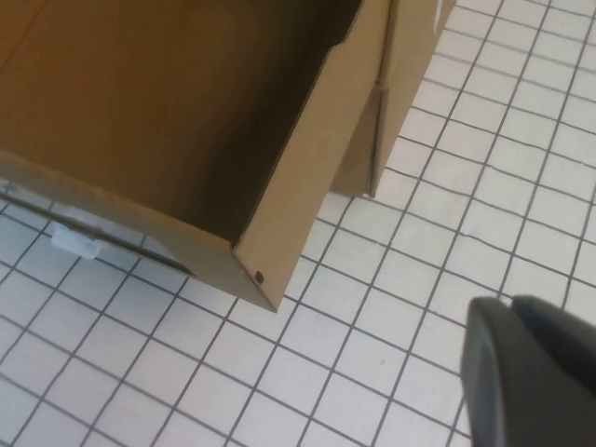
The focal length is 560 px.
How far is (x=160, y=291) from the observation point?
48.2cm

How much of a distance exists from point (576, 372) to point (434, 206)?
434 mm

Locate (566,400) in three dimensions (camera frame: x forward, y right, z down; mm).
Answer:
(76, 37, 23)

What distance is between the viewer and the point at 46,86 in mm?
409

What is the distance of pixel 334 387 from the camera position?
17.09 inches

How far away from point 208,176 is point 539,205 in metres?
0.301

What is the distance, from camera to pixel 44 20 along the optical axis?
418 millimetres

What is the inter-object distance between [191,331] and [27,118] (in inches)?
7.98

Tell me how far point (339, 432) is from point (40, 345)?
25.0 cm

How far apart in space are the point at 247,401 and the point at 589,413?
0.382 m

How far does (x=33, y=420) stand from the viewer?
43.4cm

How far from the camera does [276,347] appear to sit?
452 mm

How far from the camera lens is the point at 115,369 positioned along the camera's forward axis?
450mm

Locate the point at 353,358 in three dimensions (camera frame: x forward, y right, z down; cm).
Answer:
(44.5, 5.0, 10.2)

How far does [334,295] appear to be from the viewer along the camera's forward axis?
0.472 m

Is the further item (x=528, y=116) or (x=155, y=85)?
(x=528, y=116)

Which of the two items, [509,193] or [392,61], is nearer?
[392,61]

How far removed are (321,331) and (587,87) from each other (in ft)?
1.227

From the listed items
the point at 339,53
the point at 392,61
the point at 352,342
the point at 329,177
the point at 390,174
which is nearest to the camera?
the point at 339,53

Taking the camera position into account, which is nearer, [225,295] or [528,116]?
[225,295]

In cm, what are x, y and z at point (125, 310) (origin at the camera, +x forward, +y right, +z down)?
(47.5, -13.9, 6.8)

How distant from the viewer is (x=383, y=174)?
1.738 ft

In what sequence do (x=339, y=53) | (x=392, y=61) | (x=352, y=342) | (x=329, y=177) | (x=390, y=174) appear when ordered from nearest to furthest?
1. (x=339, y=53)
2. (x=329, y=177)
3. (x=392, y=61)
4. (x=352, y=342)
5. (x=390, y=174)
